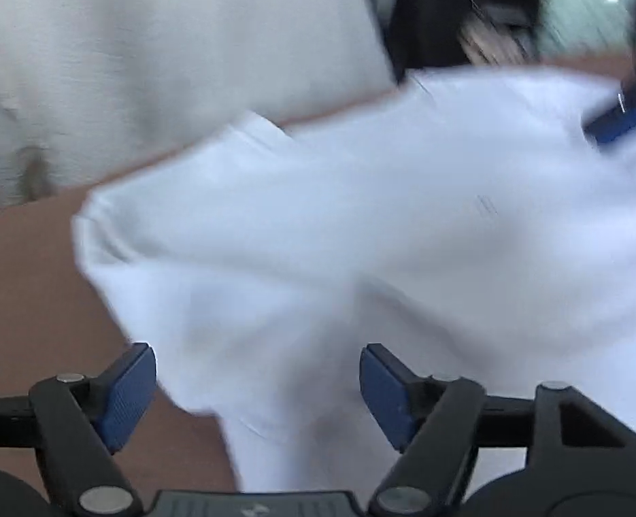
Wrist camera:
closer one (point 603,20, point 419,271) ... point 419,271
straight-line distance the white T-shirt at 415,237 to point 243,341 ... 0.129 m
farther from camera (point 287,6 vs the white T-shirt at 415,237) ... point 287,6
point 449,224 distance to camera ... 0.323 m
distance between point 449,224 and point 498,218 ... 0.038 m
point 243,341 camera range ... 0.255 m
